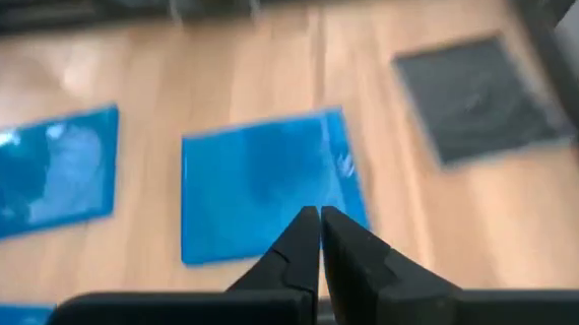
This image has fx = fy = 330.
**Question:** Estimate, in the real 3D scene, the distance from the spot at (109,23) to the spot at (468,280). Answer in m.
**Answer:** 0.539

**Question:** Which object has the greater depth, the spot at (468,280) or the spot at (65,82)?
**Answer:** spot at (65,82)

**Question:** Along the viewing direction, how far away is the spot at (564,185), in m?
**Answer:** 0.296

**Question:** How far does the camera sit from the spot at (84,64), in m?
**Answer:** 0.434

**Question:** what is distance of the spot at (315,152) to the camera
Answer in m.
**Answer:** 0.335

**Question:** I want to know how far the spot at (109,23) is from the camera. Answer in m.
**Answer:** 0.465

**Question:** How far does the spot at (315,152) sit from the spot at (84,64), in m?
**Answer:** 0.339

